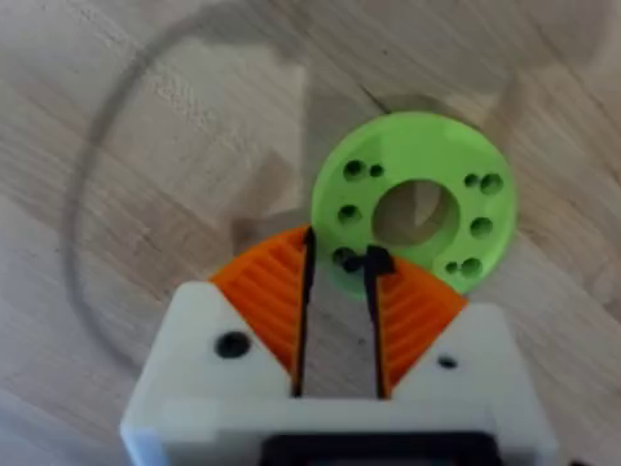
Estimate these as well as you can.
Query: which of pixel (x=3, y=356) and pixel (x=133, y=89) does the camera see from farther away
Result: pixel (x=3, y=356)
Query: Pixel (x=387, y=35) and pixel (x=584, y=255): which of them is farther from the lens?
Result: pixel (x=584, y=255)
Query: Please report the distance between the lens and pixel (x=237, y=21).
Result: 7 in
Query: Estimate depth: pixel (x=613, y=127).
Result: 8 in
